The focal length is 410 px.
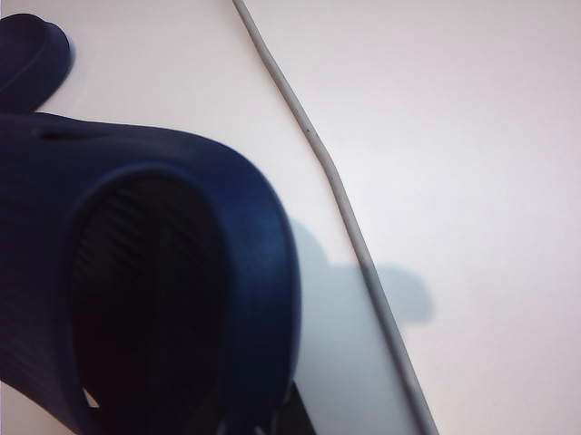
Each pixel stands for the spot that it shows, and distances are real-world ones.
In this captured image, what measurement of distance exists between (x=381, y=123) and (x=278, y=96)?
7.5 centimetres

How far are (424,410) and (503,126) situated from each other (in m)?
0.160

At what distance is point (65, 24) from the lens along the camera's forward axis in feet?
1.216

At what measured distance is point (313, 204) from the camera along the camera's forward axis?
0.246 meters

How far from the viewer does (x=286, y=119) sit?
27.5 cm

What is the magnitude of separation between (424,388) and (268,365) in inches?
5.47

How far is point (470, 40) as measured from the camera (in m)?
0.266

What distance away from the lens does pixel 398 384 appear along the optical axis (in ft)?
0.652

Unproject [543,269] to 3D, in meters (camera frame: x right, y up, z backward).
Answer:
(0.122, -0.026, -0.204)

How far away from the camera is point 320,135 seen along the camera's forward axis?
0.264 metres

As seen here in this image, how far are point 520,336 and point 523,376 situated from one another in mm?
18

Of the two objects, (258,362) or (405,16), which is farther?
(405,16)

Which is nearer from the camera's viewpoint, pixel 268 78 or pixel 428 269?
pixel 428 269

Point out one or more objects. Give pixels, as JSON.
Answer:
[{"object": "raised slipper", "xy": [135, 273]}, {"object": "thin grey cable", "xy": [344, 218]}]

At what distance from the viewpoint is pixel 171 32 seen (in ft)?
1.097

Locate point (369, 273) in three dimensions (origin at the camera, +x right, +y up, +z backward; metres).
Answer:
(0.039, -0.031, -0.221)

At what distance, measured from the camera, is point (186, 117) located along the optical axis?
29.6 centimetres

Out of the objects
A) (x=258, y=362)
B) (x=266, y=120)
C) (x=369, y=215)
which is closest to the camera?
(x=258, y=362)
